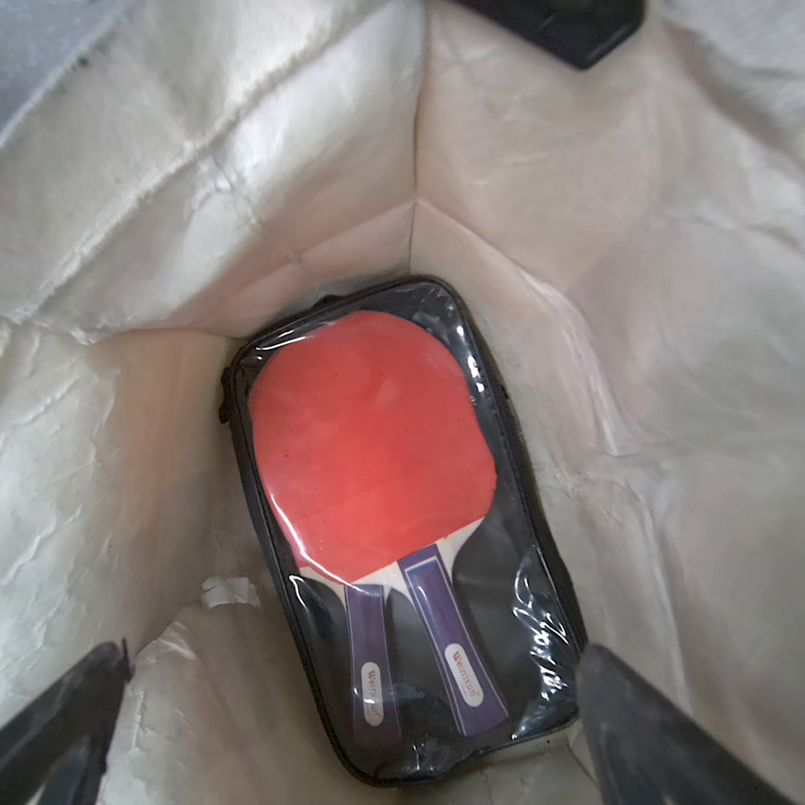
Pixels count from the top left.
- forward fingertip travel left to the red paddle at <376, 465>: 197 millimeters
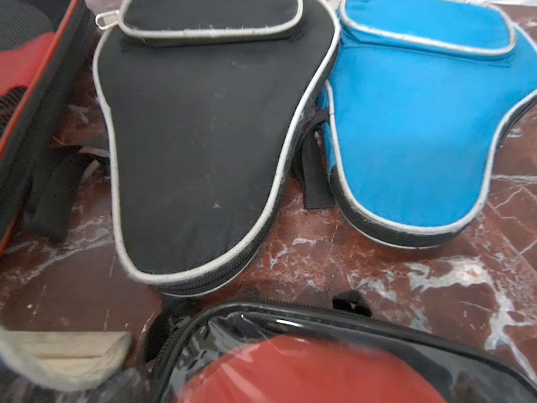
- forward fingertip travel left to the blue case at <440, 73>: 190 millimeters
